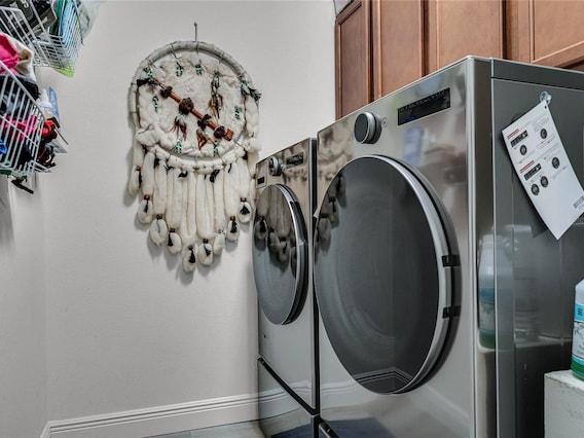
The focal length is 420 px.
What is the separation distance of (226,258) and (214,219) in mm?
224

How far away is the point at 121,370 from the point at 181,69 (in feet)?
5.10

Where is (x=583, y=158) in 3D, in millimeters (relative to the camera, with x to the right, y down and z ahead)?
(663, -137, 978)

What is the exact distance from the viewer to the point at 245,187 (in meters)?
2.25

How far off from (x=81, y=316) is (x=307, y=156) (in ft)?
4.51

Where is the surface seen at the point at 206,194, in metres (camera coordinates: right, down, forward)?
(-0.45, -0.13, 2.18)

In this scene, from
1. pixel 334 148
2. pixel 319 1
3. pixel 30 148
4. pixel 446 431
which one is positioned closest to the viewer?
pixel 446 431

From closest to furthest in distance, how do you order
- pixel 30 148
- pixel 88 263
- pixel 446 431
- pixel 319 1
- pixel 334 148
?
pixel 446 431
pixel 30 148
pixel 334 148
pixel 88 263
pixel 319 1

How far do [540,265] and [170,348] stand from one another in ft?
5.93

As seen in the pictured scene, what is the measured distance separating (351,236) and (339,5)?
5.49ft

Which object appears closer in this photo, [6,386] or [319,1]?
[6,386]

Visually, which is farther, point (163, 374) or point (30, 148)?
point (163, 374)

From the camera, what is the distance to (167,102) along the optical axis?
2.12 m

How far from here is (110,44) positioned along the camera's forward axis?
81.1 inches

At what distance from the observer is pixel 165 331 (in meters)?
2.17

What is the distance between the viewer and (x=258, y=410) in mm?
2250

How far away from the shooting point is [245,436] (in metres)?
2.10

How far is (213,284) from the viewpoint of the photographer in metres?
2.24

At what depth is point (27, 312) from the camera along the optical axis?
1.63 metres

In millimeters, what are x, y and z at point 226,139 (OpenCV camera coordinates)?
(-345, -420, 2212)

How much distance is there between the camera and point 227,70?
2.22m

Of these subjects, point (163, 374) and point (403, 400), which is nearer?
point (403, 400)

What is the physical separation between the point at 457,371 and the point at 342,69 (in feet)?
6.17
